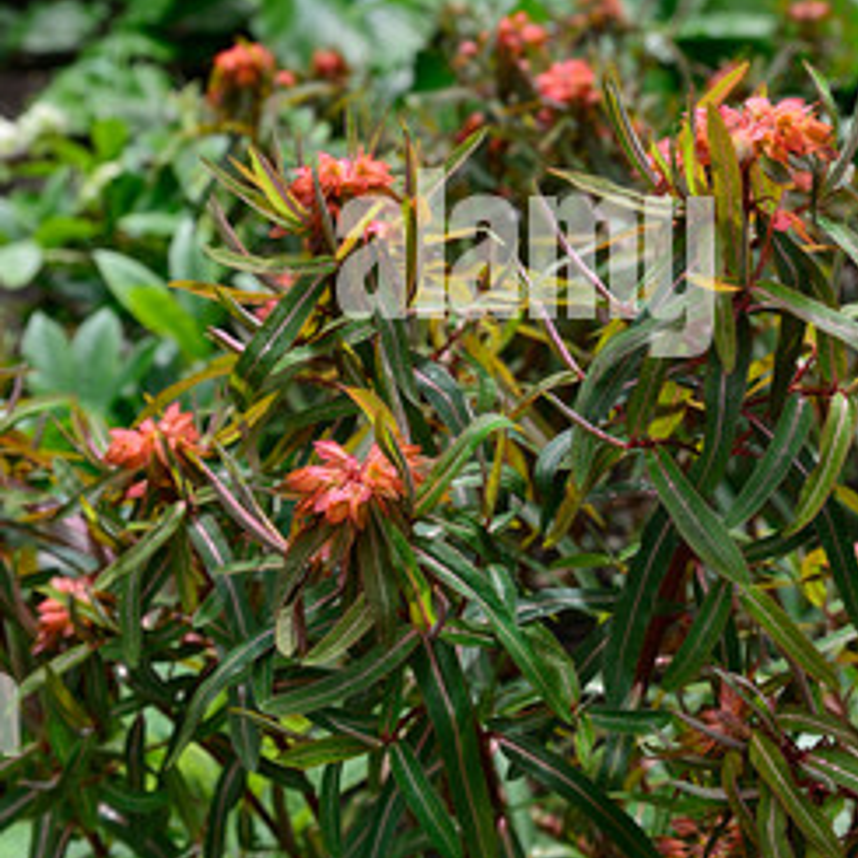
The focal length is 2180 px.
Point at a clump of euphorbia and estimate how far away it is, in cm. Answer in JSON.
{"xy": [758, 134], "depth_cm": 85.2}
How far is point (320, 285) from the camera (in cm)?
89.7
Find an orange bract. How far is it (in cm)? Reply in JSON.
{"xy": [351, 485], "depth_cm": 83.5}
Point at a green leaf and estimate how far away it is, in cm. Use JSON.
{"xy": [460, 751], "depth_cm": 87.5}
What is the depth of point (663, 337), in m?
0.851
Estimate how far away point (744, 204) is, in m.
0.852
